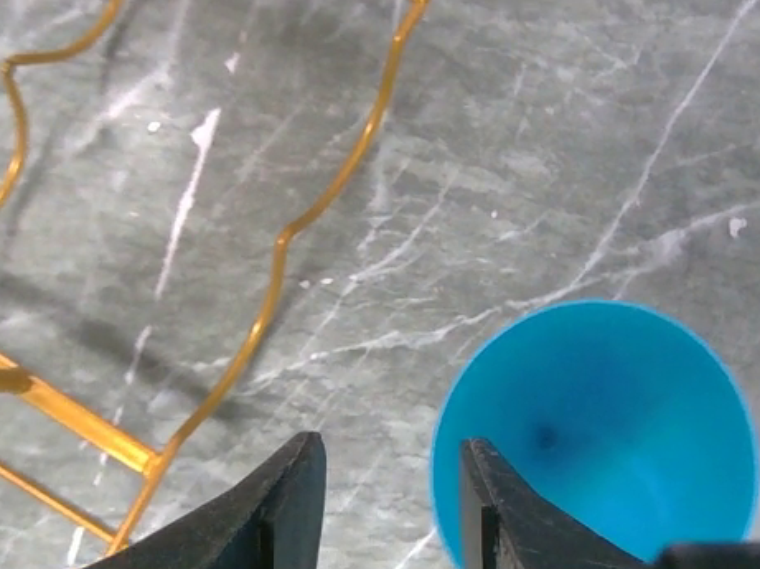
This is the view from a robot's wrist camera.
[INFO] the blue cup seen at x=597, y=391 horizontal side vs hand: right
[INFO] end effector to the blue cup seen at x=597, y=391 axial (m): 0.071
